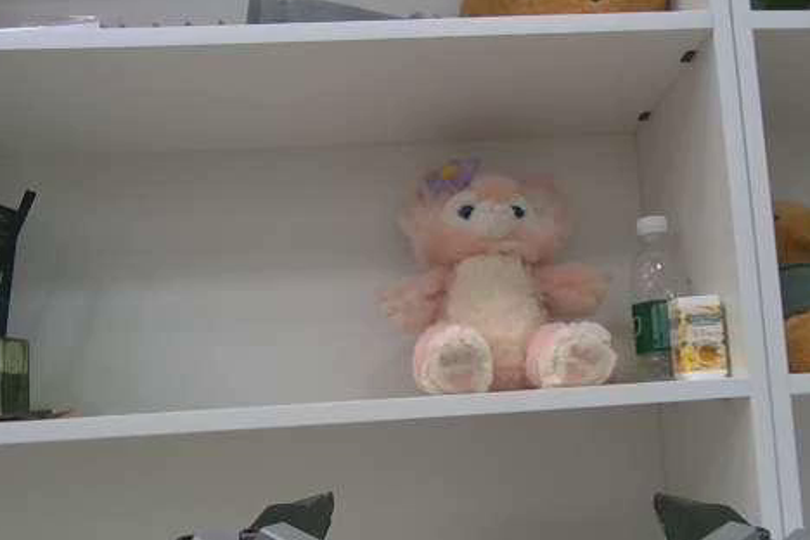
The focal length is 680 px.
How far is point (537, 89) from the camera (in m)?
0.728
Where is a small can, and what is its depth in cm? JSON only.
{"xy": [700, 336], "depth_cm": 63.7}
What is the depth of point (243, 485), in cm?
79.9
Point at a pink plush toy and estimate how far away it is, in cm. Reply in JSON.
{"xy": [488, 232], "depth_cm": 71.9}
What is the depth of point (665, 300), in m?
0.690
